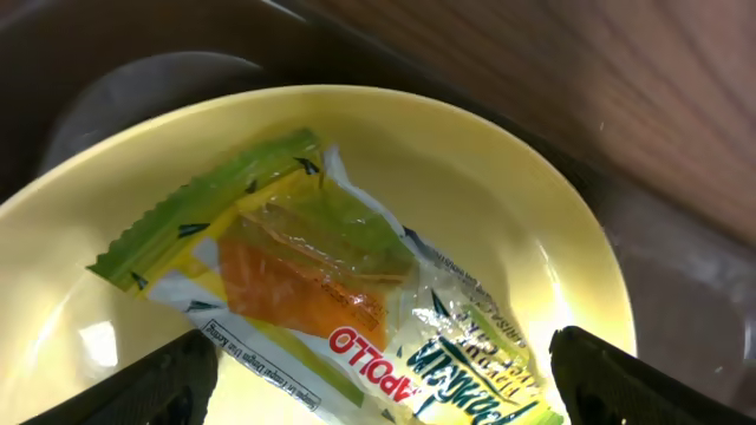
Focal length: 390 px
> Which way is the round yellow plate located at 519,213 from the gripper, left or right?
right
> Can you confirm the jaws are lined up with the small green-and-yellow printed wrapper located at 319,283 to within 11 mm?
nope
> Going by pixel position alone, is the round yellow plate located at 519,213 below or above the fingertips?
above
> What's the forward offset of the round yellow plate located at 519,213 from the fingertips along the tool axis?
1.1 in
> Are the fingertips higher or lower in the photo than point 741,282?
lower
